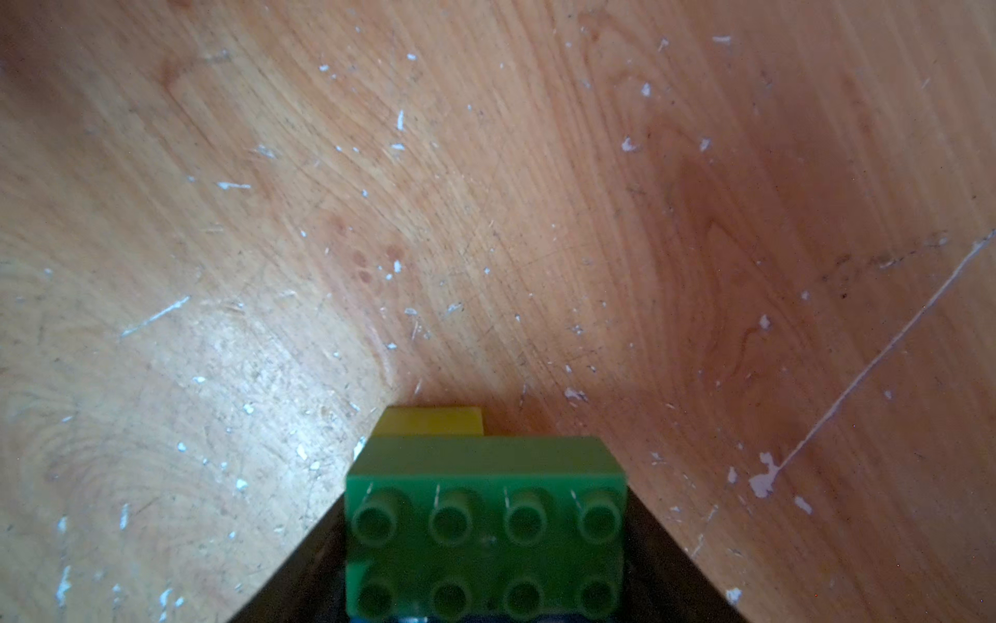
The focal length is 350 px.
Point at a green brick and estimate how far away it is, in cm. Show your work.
Pixel: (485, 522)
Endpoints: (350, 527), (620, 529)
Size in pixels = √((620 − 350)² + (529 − 527)²) = 270 px
Physical size ≈ 5.4 cm
Depth = focal length × physical size ÷ size in pixels = 350 × 5.4 ÷ 270 = 7.0 cm
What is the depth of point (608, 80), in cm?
11.6
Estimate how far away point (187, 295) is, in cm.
10.5
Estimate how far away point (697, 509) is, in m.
0.132
